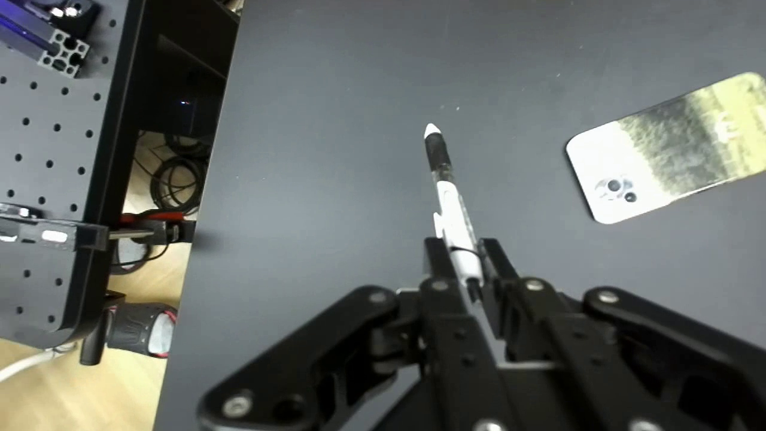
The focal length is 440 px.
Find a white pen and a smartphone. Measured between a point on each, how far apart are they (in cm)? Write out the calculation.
White pen: at (454, 210), depth ≈ 17.7 cm
Smartphone: at (634, 152), depth ≈ 34.4 cm
Gap across the image ≈ 17.4 cm
Depth gap = 34.4 − 17.7 = 16.7 cm
Straight-line distance = √(gap across the image² + depth gap²) = √(17.4² + 16.7²) = 24.1 cm
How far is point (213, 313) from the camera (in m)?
0.398
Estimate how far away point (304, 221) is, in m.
0.389
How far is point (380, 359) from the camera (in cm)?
12.1
